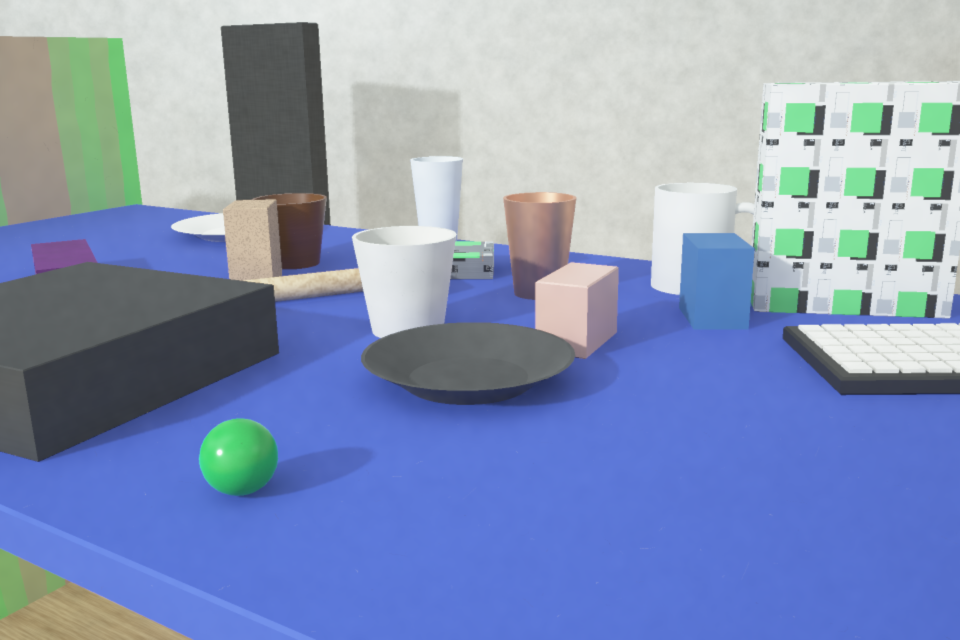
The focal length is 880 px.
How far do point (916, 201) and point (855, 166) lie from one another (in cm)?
6.2

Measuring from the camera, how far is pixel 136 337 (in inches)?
23.64

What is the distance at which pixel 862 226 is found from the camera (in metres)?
0.80

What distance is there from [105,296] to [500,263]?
1.600ft

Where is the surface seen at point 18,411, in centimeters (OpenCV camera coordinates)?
(-28.1, 5.6, 53.8)

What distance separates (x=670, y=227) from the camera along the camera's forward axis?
896 mm

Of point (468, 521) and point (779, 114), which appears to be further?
point (779, 114)

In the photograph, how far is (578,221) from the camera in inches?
129.93

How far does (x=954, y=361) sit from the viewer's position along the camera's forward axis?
0.65 metres

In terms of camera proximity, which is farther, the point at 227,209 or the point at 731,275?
the point at 227,209

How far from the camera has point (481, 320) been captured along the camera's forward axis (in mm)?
827

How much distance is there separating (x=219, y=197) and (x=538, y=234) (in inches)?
106.66

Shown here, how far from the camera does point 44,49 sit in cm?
137.1

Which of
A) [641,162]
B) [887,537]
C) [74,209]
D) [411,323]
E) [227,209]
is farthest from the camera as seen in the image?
[641,162]

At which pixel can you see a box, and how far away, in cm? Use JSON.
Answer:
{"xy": [857, 199], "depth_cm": 79.8}

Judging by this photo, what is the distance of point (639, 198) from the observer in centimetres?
326.5

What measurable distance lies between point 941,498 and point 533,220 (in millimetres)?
471

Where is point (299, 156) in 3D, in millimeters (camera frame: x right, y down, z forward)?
(-477, -432, 2337)
